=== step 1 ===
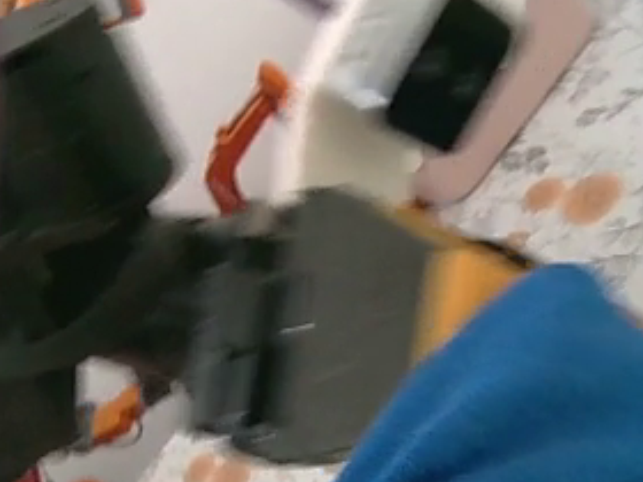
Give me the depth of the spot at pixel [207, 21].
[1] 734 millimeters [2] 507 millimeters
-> 1
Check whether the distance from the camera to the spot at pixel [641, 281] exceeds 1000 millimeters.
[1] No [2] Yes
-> 1
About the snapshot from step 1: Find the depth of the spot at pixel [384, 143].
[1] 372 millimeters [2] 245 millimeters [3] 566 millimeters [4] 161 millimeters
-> 2
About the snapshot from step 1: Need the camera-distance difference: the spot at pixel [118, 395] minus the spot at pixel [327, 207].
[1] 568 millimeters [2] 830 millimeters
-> 1
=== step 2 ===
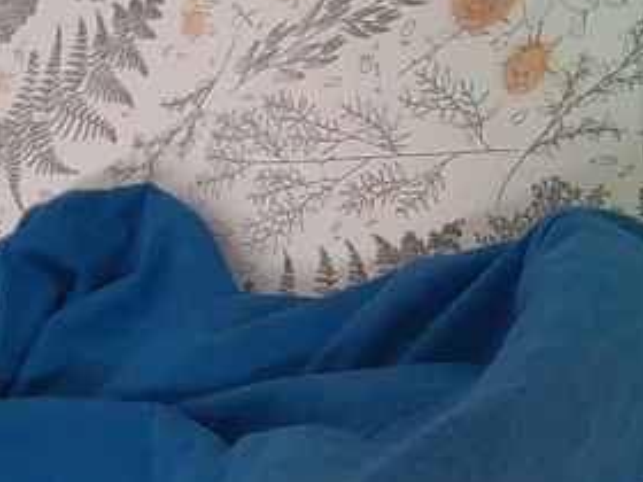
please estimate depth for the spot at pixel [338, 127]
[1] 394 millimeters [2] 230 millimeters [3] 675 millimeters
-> 1
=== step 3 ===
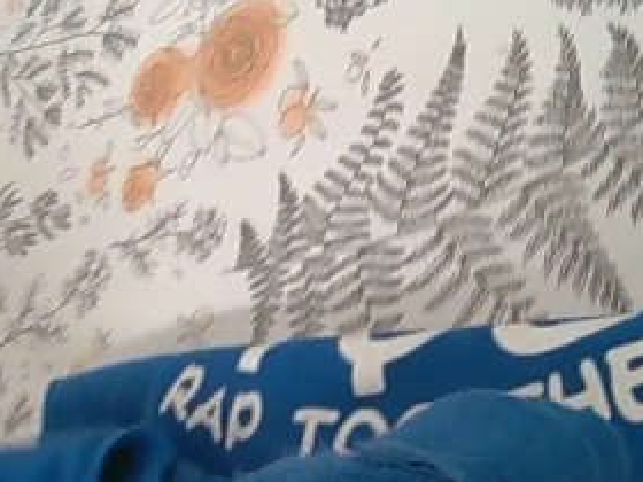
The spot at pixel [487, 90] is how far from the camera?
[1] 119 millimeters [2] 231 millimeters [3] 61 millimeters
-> 2
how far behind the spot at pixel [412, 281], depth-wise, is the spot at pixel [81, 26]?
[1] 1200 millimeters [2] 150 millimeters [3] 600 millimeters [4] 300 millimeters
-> 2
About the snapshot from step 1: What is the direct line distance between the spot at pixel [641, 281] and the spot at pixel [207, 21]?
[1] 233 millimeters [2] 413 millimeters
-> 2
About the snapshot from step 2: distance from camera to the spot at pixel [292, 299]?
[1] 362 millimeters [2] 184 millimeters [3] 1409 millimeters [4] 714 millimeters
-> 1
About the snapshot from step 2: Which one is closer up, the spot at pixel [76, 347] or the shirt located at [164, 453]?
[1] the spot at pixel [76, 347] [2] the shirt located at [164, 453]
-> 2
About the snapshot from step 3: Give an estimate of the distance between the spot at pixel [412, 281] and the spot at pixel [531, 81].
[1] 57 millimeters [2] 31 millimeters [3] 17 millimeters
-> 1
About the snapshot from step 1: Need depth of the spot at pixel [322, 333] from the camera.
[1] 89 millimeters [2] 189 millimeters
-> 2
